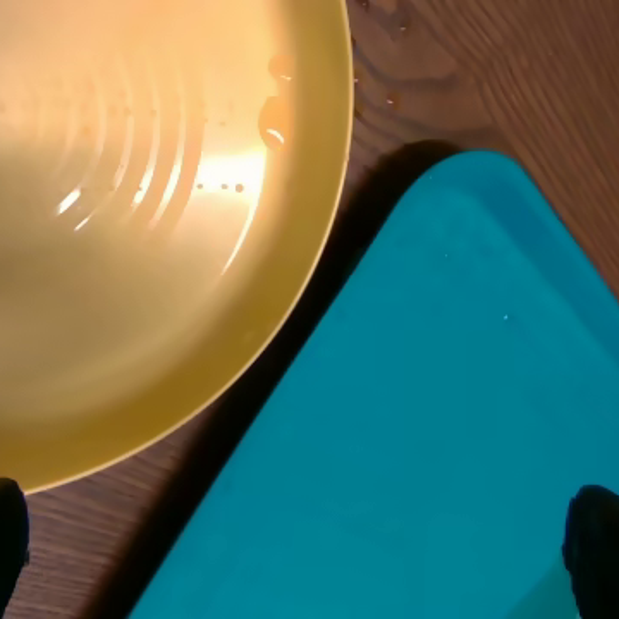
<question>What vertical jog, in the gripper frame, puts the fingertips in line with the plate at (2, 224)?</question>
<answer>Go 2.8 centimetres up.</answer>
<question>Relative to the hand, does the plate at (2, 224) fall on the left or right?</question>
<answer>Easy: left.</answer>
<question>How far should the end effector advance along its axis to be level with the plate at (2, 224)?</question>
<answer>7.1 centimetres more.</answer>
